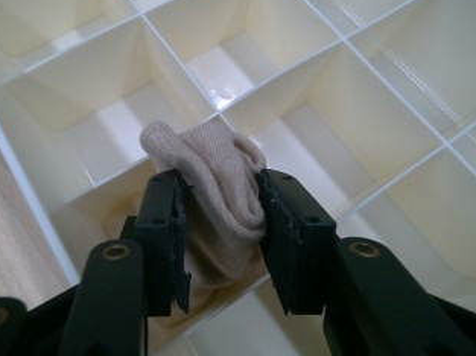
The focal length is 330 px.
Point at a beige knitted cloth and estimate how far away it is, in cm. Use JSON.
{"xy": [216, 158], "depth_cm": 9.1}
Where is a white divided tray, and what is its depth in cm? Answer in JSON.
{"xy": [361, 78], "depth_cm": 13.8}
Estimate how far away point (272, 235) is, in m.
0.083
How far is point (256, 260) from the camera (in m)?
0.093
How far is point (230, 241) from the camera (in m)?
0.088
